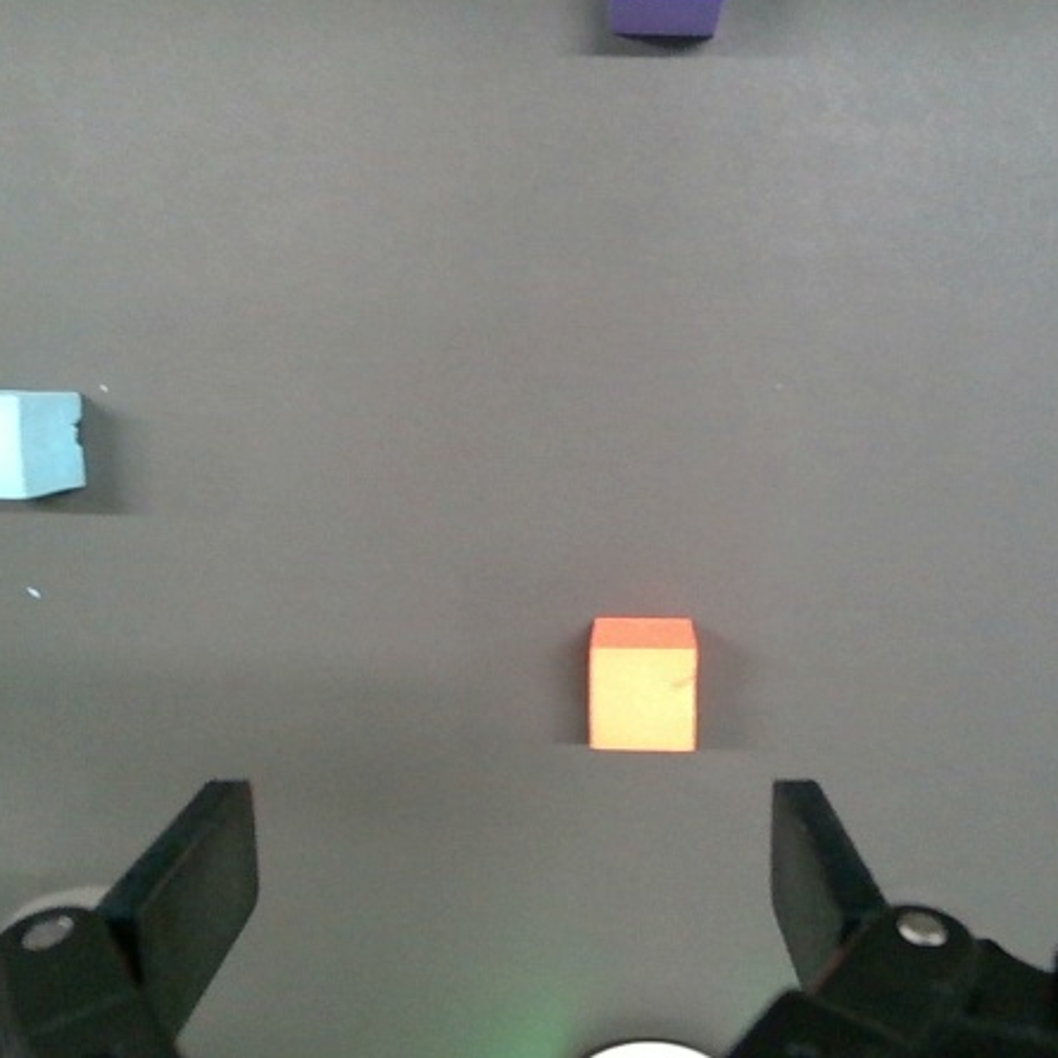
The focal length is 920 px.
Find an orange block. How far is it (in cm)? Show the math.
Pixel: (640, 655)
Edges: (644, 619), (644, 750)
Span in the image = 750 − 619 = 131 px
True span ≈ 7.9 cm
Distance from the camera = focal length × true span ÷ span in the image = 920 × 7.9 ÷ 131 = 55.5 cm
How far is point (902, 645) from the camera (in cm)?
57.7
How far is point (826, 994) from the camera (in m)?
0.095
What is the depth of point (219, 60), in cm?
56.2
